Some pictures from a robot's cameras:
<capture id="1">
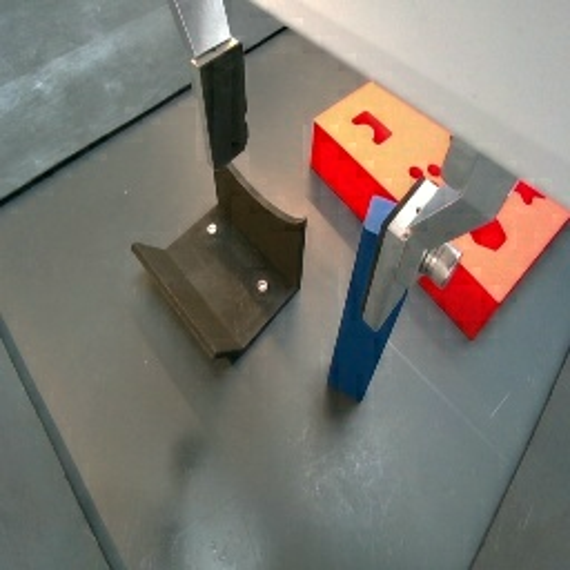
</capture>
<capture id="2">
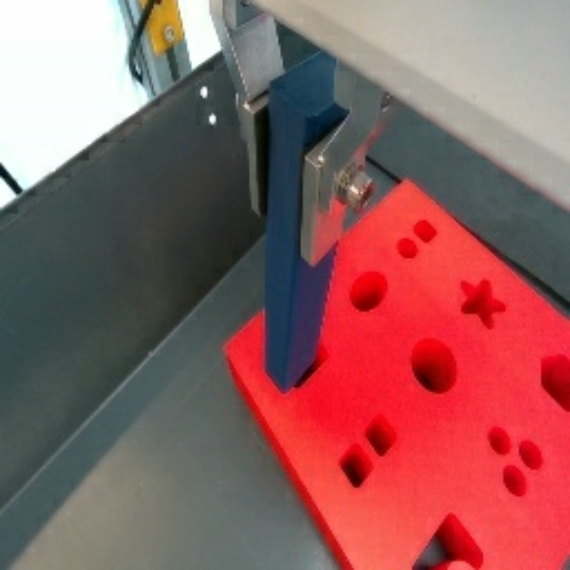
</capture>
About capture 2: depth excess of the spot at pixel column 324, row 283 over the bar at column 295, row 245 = 3.8 centimeters
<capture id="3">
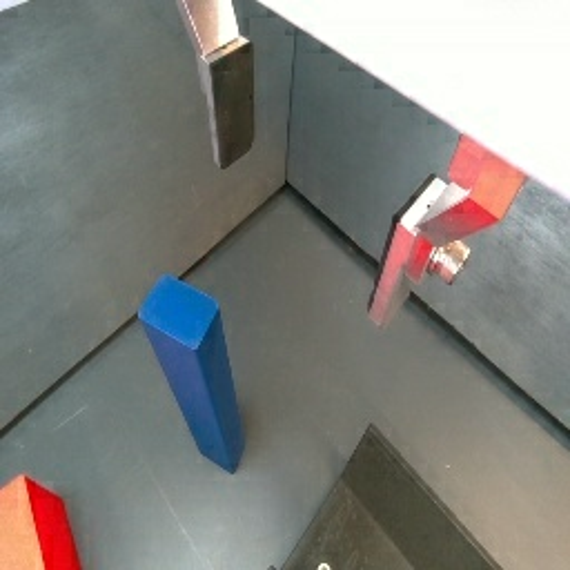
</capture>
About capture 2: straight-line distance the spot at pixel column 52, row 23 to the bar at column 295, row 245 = 27.4 centimeters
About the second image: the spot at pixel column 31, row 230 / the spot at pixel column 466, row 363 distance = 33.1 centimeters
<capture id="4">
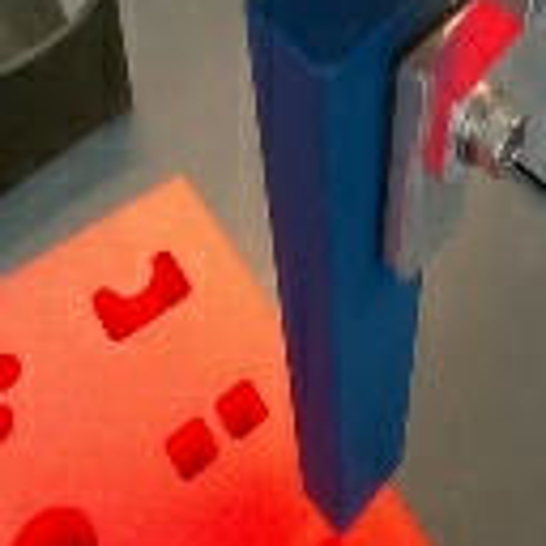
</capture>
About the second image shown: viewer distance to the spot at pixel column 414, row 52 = 6.6 centimeters
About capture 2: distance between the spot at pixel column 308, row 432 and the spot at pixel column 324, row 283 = 10.2 centimeters
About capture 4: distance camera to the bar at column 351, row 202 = 13.0 centimeters
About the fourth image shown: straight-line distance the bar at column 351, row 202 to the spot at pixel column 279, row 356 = 17.8 centimeters
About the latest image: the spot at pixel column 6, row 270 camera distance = 39.6 centimeters
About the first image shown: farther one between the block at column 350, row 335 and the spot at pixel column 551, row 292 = the spot at pixel column 551, row 292
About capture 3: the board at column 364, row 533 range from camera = 24.5 centimeters
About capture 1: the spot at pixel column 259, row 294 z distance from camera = 33.2 centimeters
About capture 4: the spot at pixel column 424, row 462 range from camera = 33.1 centimeters
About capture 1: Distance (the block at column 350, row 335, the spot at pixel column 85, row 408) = 22.3 centimeters
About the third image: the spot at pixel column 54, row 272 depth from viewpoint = 29.3 centimeters
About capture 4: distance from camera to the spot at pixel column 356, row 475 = 19.2 centimeters
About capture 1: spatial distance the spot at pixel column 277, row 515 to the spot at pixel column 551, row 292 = 31.4 centimeters
